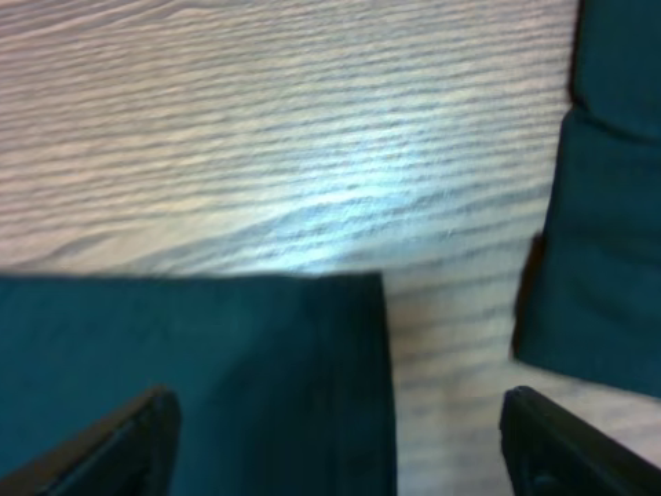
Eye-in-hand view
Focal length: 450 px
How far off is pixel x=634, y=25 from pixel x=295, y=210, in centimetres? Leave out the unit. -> 13.1
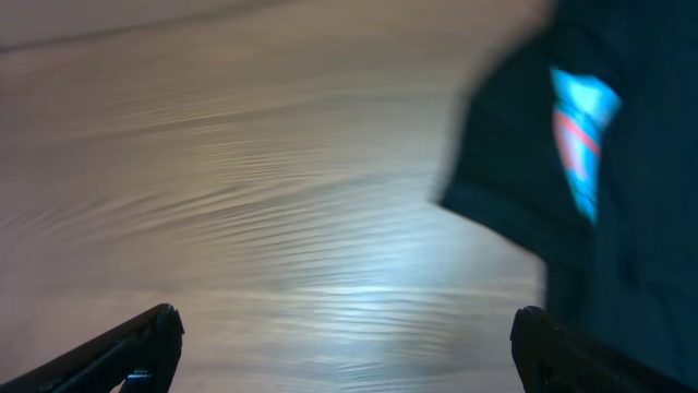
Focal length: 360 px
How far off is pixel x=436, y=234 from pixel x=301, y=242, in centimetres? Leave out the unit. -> 14.2
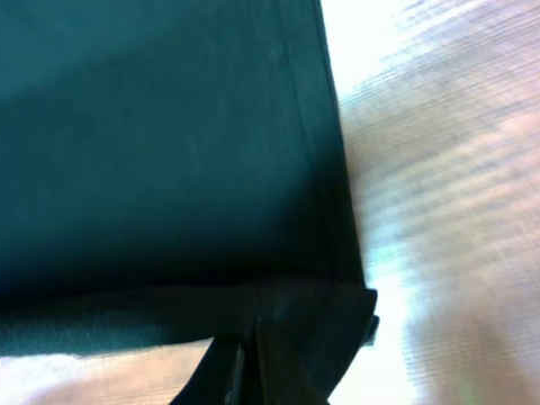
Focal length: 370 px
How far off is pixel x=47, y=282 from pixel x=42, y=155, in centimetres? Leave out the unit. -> 9.5
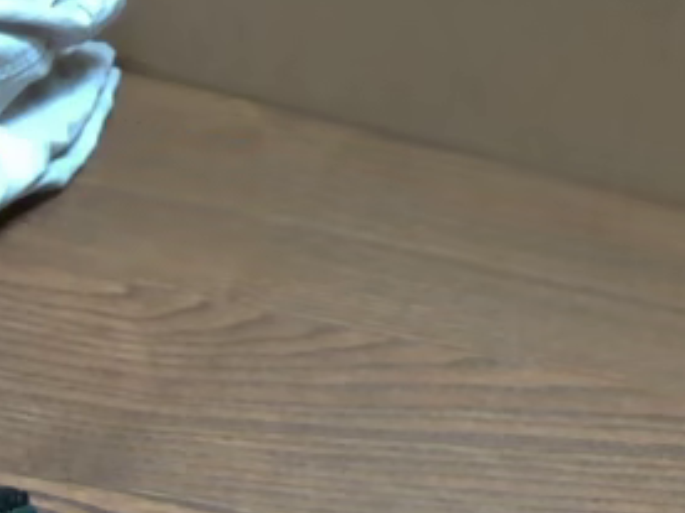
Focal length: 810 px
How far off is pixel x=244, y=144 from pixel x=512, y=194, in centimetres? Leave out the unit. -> 19.3
